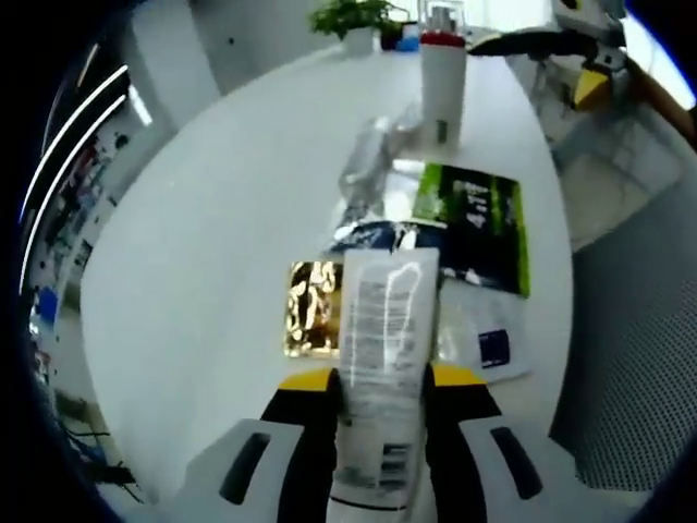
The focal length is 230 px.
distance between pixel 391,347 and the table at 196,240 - 0.239 meters
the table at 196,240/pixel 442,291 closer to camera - Pixel 442,291
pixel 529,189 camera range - 0.178 meters
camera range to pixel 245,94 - 0.555 meters
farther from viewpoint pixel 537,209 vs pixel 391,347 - Pixel 537,209
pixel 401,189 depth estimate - 0.188 meters
